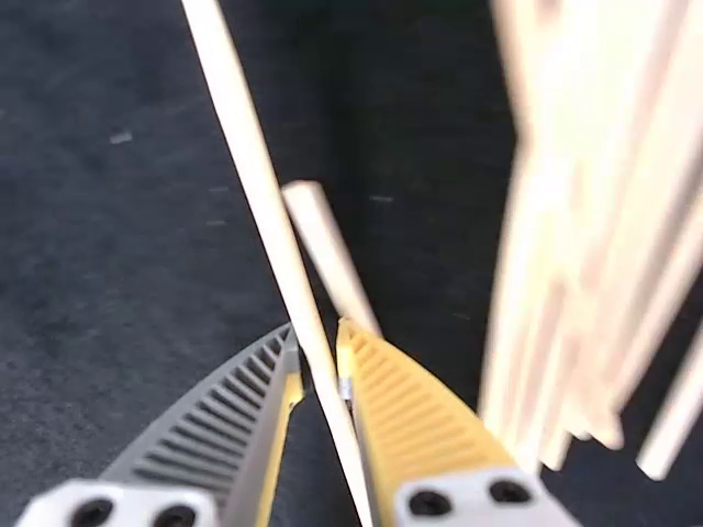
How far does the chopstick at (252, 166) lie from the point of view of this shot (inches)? I'd say 4.2 in.
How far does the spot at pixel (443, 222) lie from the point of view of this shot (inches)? I'd say 4.5 in.
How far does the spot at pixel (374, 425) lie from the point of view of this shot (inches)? I'd say 3.7 in.
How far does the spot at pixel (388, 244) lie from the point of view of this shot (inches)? I'd say 4.6 in.
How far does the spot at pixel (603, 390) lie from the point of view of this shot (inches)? I'd say 5.4 in.
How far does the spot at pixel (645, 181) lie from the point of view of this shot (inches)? I'd say 4.2 in.
